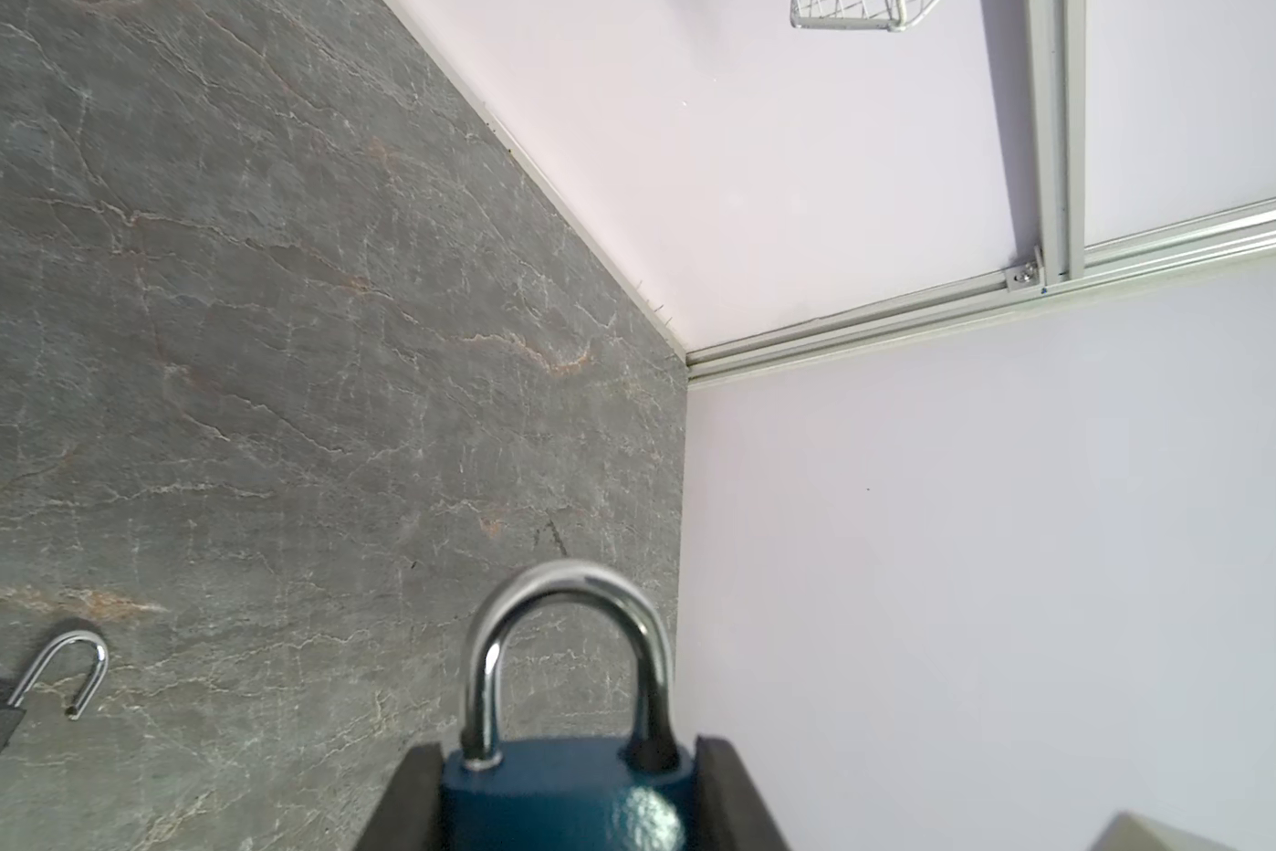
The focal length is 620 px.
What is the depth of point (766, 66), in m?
0.496
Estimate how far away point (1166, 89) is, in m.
0.459
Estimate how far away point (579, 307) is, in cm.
60.3
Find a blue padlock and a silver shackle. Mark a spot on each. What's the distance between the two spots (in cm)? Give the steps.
Blue padlock: pixel (565, 815), depth ~ 7.9 cm
Silver shackle: pixel (565, 580), depth ~ 9.0 cm
Difference in the image plane ~ 2.6 cm
Depth difference = 9.0 - 7.9 = 1.1 cm
Straight-line distance = sqrt(difference in the image plane**2 + depth difference**2) = sqrt(2.6**2 + 1.1**2) = 2.8 cm
